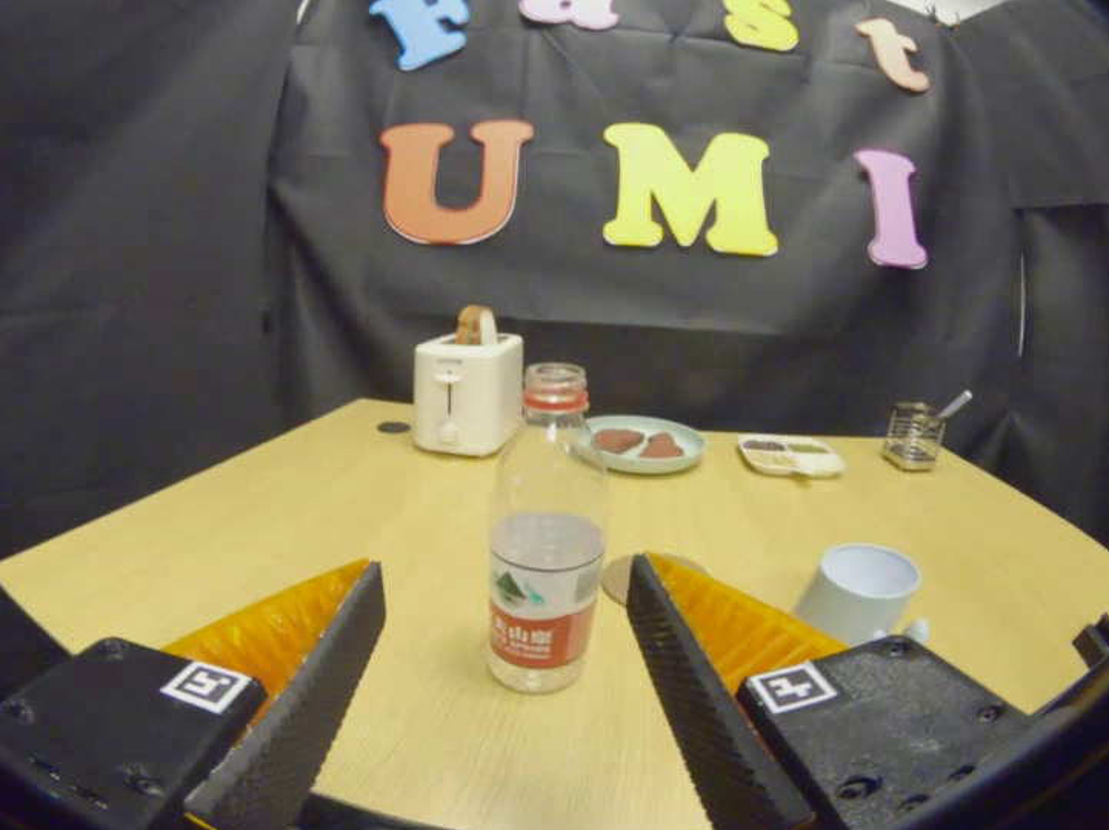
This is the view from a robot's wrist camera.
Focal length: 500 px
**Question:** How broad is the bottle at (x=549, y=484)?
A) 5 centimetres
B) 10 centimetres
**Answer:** A)

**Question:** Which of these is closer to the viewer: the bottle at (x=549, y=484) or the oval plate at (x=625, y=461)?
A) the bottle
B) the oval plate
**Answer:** A)

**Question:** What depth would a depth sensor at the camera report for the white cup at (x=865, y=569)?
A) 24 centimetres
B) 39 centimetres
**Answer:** A)

